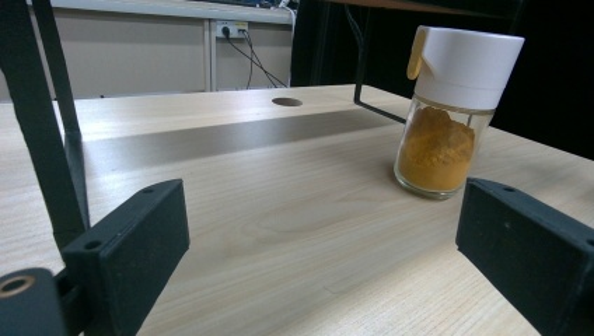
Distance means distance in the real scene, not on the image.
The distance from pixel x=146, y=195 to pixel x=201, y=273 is 12 cm.
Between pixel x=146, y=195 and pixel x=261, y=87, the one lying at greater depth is pixel x=261, y=87.
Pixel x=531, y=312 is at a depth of 7 cm.
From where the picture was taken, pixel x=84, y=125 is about 36 cm away.
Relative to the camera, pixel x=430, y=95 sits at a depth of 27 cm.
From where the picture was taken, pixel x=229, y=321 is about 16 cm away.
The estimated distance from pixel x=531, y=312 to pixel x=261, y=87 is 170 cm.
